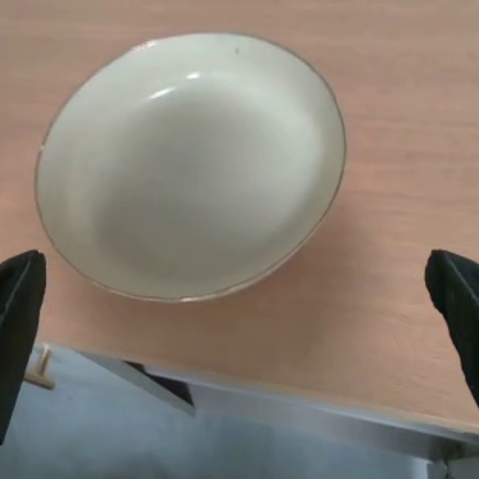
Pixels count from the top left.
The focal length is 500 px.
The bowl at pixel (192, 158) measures 13.7 centimetres across.
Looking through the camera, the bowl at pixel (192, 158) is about 23.2 centimetres away.
